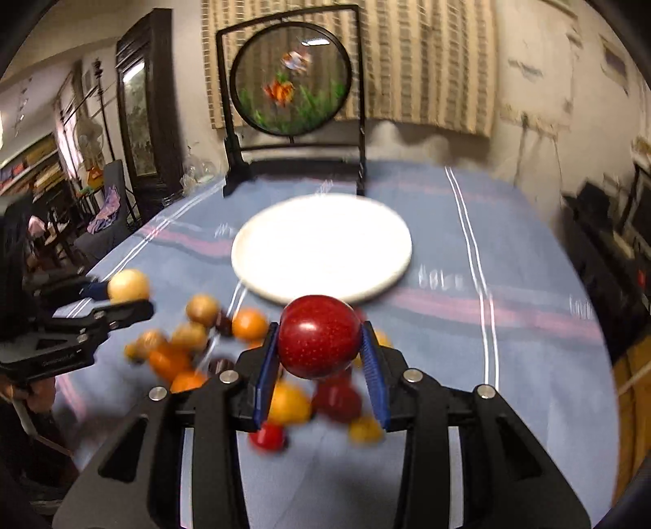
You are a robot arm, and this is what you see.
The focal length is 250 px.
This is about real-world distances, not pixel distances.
Query: What's the length of the vector from pixel column 243, row 110 to pixel column 531, row 235? Use a full sentence.
Result: Pixel column 243, row 110 and pixel column 531, row 235 are 27.5 inches apart.
Query: How far back from the lens is pixel column 243, row 110? Use a full sentence.
Result: The image puts pixel column 243, row 110 at a depth of 20.2 inches.
Query: What's the camera depth reading for pixel column 486, row 264? Use a full sentence.
Result: The camera is separated from pixel column 486, row 264 by 12.3 inches.
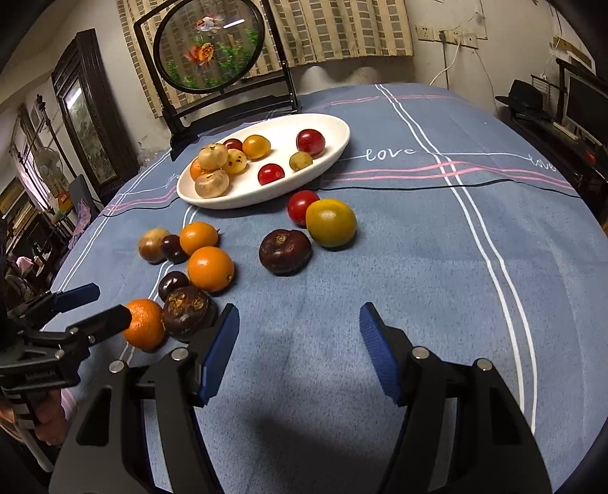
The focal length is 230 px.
Query: What's the length of the vector from pixel column 168, row 216 to pixel column 388, row 246? Use a full sentence.
Result: Pixel column 168, row 216 and pixel column 388, row 246 are 11.2 inches apart.
Query: How far back from the lens is pixel column 240, row 269? Use a full sentence.
Result: The image puts pixel column 240, row 269 at a depth of 7.8 inches.
Query: What's the camera depth reading for pixel column 444, row 335? Use a full sentence.
Result: The camera is separated from pixel column 444, row 335 by 4.5 inches.
